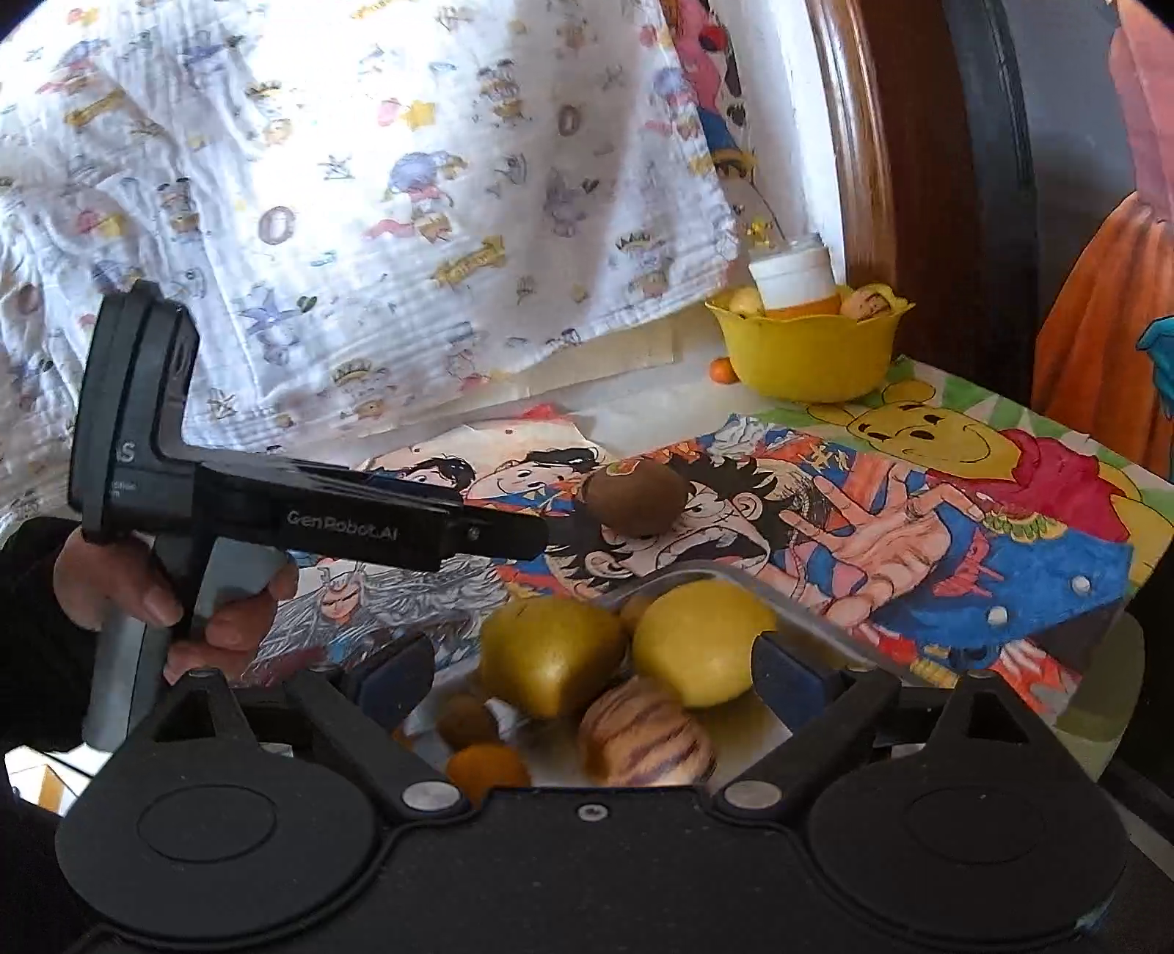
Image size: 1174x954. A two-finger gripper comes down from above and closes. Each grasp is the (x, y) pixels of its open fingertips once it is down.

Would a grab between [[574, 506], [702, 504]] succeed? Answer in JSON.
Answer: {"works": true}

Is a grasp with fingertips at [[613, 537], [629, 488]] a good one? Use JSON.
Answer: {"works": true}

